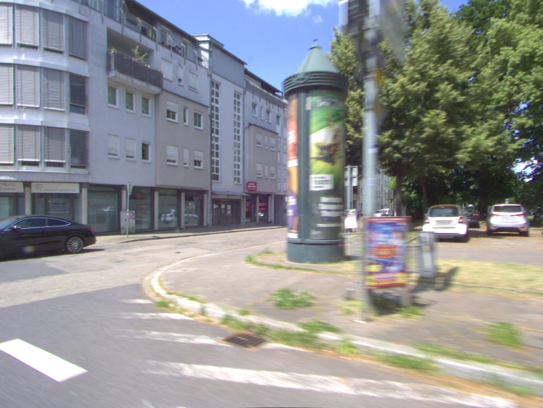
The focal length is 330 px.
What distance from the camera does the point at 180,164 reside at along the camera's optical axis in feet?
75.4

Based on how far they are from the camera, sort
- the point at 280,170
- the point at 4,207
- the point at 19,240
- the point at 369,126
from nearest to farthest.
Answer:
the point at 369,126, the point at 19,240, the point at 4,207, the point at 280,170

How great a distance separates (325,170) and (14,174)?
53.3 feet

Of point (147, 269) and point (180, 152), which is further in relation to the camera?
point (180, 152)

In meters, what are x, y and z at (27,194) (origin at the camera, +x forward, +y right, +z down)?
(17.46, -12.49, -0.47)

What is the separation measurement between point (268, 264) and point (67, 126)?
14786mm

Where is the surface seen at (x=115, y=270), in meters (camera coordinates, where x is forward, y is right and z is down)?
(8.83, -4.09, 1.68)

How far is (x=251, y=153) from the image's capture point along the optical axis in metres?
30.8

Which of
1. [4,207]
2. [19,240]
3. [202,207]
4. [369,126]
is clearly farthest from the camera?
[202,207]

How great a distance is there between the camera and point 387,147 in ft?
63.3

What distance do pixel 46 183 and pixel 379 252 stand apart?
62.1ft

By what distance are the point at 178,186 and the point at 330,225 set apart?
1723 centimetres

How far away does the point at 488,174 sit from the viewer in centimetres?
2867

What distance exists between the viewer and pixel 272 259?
29.3ft

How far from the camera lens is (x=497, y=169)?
25769mm

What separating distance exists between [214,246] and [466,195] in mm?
30964

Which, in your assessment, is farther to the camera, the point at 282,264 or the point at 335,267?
the point at 282,264

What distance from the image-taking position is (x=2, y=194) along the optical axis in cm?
1974

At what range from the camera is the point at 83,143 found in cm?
1788

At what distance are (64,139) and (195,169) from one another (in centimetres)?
868

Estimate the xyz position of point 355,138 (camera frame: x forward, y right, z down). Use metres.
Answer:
(16.90, 4.30, -3.20)

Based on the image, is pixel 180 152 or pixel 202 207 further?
pixel 202 207

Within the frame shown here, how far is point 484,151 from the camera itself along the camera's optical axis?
14.0 m
